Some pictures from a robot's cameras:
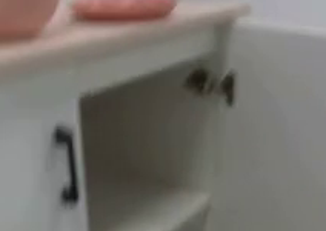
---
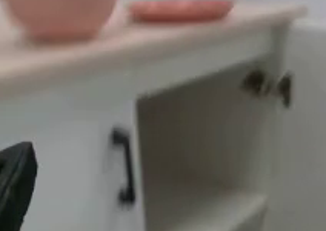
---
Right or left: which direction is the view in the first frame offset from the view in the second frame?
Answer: right
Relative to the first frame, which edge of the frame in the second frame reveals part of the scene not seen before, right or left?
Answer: left
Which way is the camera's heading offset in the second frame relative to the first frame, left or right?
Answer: left
